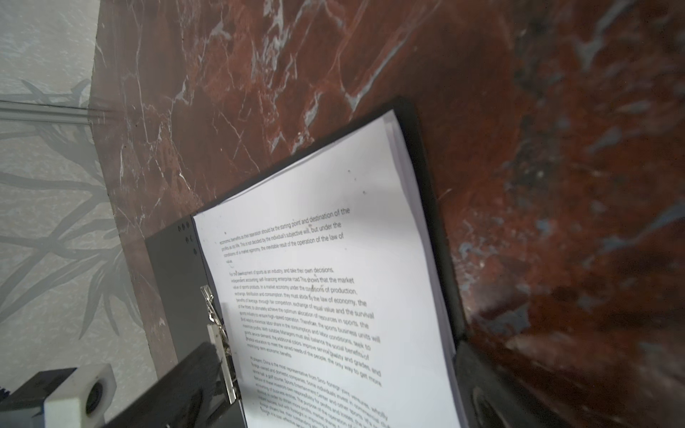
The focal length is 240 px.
Input: Check the photo: how much farther is the spot at x=401, y=300 than the spot at x=574, y=113, in cm? Round it. Just the number.
Output: 4
Input: distance camera the spot at x=197, y=144
Give it in cm. Round it. Just the number.
Output: 23
Input: Would the spot at x=59, y=336 be more than 110 cm from the camera in this shot? Reply YES or NO.
Output: NO
Input: how much further back is the spot at x=351, y=234 compared to the spot at x=497, y=392
Give it in cm. Round it. Just the number.
Output: 5
